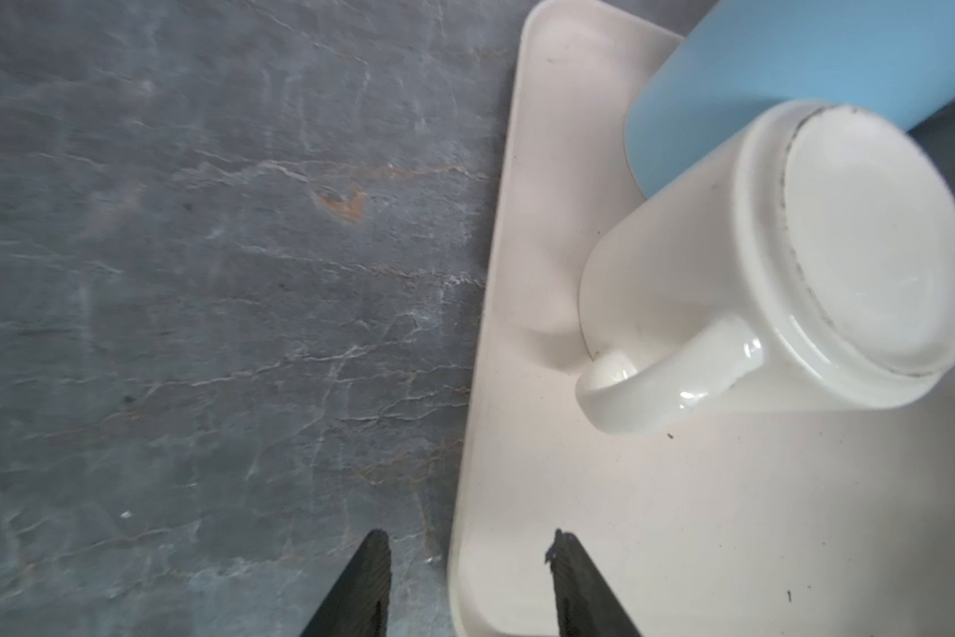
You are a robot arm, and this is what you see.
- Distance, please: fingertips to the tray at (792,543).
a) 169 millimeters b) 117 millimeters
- a
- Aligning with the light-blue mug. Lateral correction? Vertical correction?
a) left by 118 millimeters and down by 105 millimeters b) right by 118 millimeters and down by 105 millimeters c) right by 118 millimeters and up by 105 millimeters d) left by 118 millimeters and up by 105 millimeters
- c
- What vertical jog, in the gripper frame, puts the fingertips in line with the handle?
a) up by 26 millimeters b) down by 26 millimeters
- a
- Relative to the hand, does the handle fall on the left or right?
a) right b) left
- a
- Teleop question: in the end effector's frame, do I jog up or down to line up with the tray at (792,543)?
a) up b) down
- b
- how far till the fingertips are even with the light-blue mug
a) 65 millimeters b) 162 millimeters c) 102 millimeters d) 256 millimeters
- a
